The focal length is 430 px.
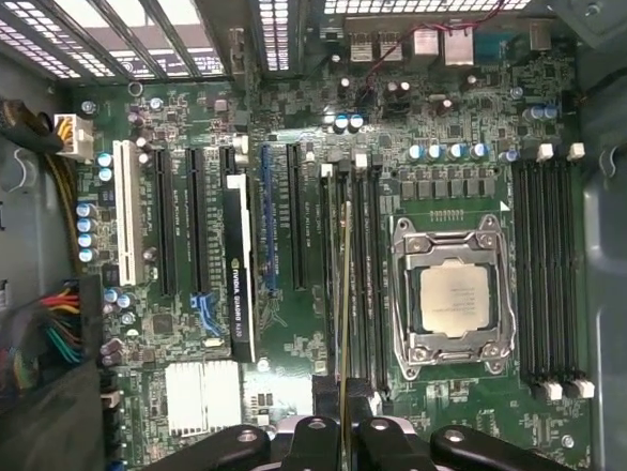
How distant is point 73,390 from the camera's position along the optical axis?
21.3cm

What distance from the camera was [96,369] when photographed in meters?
0.238

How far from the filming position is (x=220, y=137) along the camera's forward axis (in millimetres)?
264

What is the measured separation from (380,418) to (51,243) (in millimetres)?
215

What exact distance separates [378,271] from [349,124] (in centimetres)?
9.3

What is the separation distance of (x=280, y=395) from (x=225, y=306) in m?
0.067

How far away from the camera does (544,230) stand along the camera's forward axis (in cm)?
27.3

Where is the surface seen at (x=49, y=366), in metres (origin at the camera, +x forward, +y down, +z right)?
(0.218, 0.068, -0.137)

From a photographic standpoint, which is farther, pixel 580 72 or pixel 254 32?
pixel 580 72

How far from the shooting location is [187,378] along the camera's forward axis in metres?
0.255

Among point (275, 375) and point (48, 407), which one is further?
point (275, 375)

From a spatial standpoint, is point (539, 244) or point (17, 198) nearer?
point (17, 198)

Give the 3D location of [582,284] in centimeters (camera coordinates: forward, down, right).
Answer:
(27.5, 3.2, 17.6)

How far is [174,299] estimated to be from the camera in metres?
0.264

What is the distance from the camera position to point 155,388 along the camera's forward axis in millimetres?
265

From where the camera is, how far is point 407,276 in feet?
0.870

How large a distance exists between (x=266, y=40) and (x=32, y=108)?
13.5 centimetres
